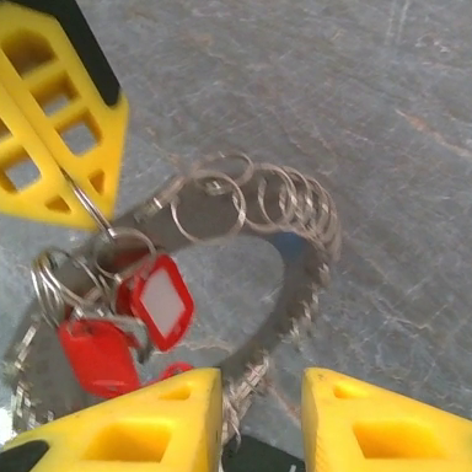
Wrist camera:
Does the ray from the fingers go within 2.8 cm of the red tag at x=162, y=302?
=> No.
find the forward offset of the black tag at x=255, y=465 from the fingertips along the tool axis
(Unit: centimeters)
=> Around 9.6 cm forward.
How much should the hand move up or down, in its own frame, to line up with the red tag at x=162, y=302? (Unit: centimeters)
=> You'd move 2.7 cm down.
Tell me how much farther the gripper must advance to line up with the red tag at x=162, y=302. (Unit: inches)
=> Around 2.5 in to go.
